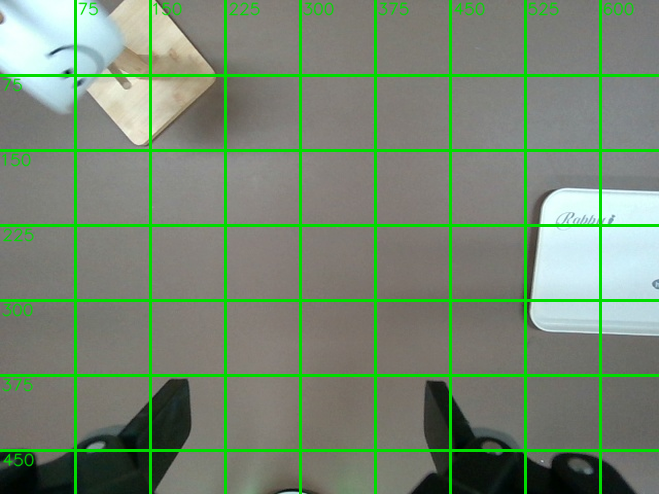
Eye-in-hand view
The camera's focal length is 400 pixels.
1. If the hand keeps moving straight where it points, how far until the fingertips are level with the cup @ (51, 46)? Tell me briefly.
Still 15.6 cm.
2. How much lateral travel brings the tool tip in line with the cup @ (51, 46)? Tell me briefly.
Probably 20.4 cm left.
